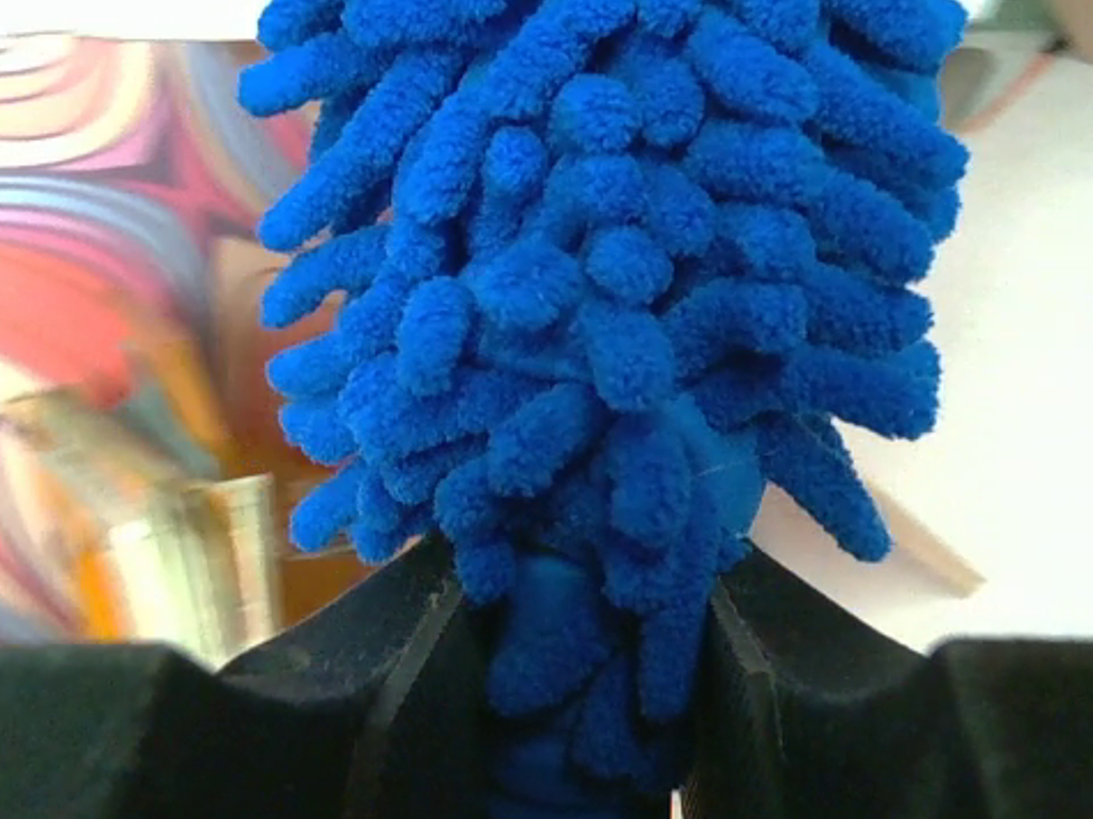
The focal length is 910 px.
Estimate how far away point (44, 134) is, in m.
0.482
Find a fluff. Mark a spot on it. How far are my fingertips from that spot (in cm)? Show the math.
Where the fingertips would meet: pixel (585, 494), depth ≈ 14.9 cm
Fluff: pixel (620, 180), depth ≈ 9.2 cm
Ahead = object depth − fingertip depth = 9.2 − 14.9 = -5.7 cm
Right of the fingertips ≈ 0.4 cm
Down from the fingertips ≈ -3.9 cm
Total distance = √(ahead² + right² + down²) = √((-5.7)² + 0.4² + (-3.9)²) = 6.9 cm
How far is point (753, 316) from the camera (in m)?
0.095
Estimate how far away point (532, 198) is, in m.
0.098
